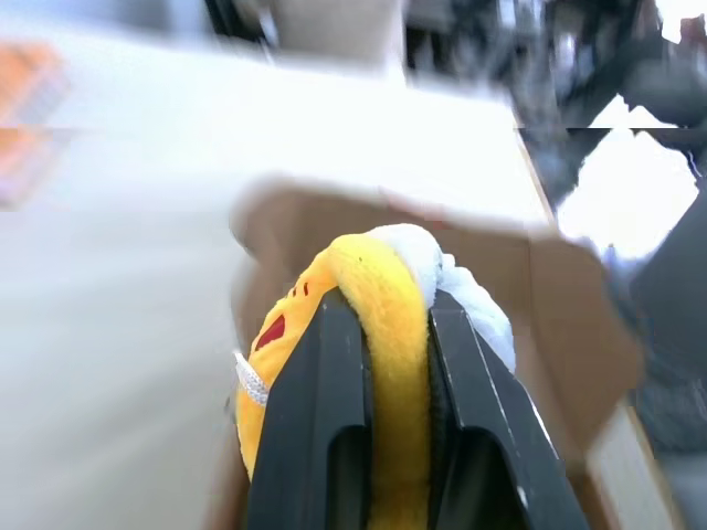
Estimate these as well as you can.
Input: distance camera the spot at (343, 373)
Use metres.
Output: About 0.061 m from the camera.
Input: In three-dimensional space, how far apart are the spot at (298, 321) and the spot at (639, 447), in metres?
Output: 0.253 m
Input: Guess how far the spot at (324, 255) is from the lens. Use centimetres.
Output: 9.8 cm, roughly.
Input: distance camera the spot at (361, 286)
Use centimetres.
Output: About 7.6 cm from the camera.
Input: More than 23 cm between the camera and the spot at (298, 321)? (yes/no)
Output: no
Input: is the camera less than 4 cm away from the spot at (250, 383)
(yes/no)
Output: no
